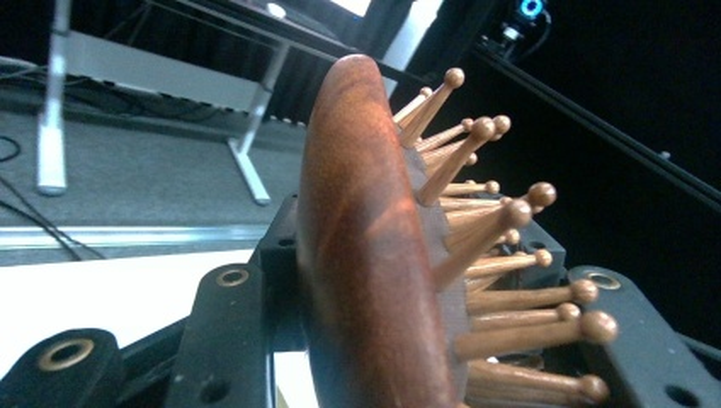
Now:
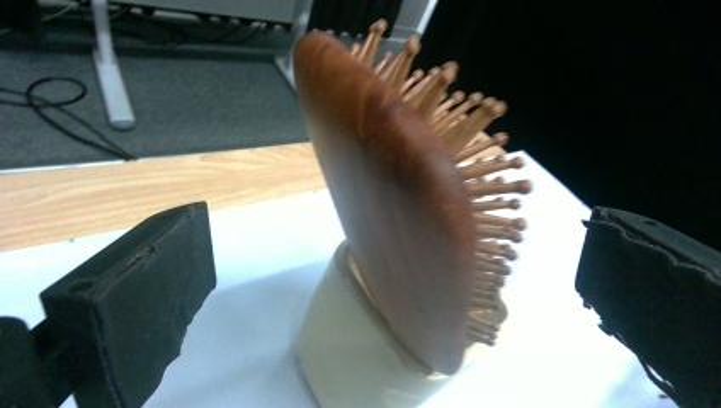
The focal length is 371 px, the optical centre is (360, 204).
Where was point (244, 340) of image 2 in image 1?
out of view
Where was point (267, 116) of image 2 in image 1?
[210, 195]
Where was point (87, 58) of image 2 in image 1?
[31, 119]
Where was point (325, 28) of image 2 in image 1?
[282, 117]
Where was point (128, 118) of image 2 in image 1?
[59, 184]
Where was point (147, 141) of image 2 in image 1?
[74, 210]
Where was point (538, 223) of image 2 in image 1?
hidden
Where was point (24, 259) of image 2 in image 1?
out of view
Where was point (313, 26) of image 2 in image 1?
[272, 114]
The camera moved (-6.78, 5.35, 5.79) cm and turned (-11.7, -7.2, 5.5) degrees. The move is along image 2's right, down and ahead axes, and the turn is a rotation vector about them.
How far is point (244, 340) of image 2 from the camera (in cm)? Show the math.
In image 1: out of view, so can't triangulate
Depth by eye ≈ 24.9 cm
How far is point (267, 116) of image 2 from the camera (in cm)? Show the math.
In image 1: (210, 195)
Lens distortion: small
Without the rotation = (210, 195) rotated by (11.7, 7.2, -5.5) degrees = (256, 132)
Shift in y = 132 - 116 = 16 px
Pixels from centre = 132 - 204 = -72 px
Depth = (focal length * move down - pixels from centre * move ahead) / shift = (371 * 5.35 - (-72) * 5.79) / 16 = (1984.85 - (-416.88)) / 16 = 2401.73 / 16 = 150.1 cm
